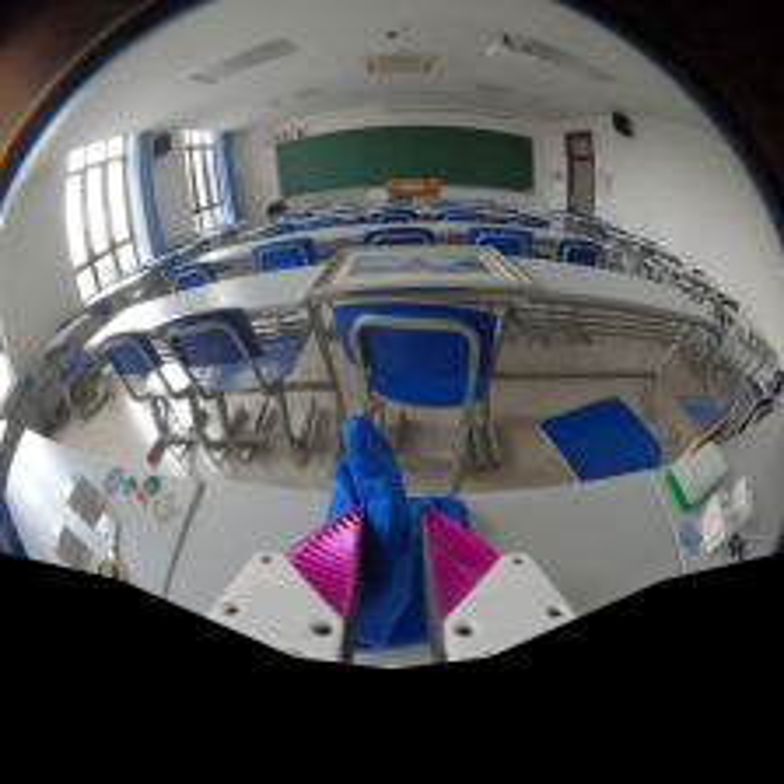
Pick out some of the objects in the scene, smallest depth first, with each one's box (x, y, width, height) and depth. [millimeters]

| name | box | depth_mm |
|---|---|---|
| colorful sticker | [154, 494, 24, 28] | 306 |
| blue chair | [332, 301, 168, 193] | 741 |
| blue chair | [158, 308, 164, 158] | 861 |
| blue chair | [556, 238, 46, 28] | 1426 |
| blue chair | [364, 228, 70, 17] | 1439 |
| blue chair | [469, 228, 63, 28] | 1471 |
| blue chair | [172, 262, 45, 28] | 1494 |
| blue chair | [252, 238, 63, 35] | 1581 |
| wooden podium | [385, 178, 56, 22] | 4263 |
| blue curtain | [217, 133, 25, 91] | 4309 |
| green chalkboard | [276, 126, 260, 70] | 4795 |

